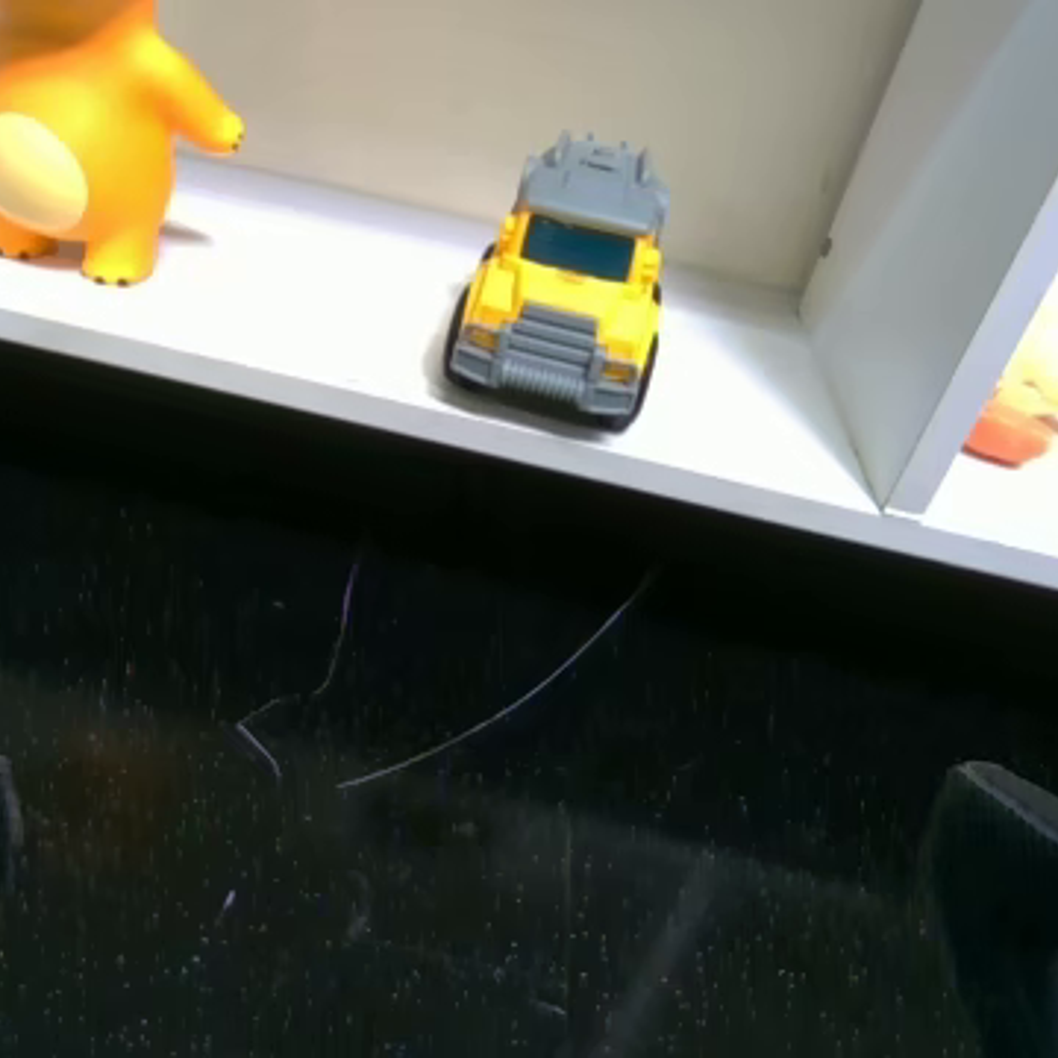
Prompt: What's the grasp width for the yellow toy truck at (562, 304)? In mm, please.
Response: 52 millimeters

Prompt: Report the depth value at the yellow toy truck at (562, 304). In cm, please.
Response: 27.1 centimeters

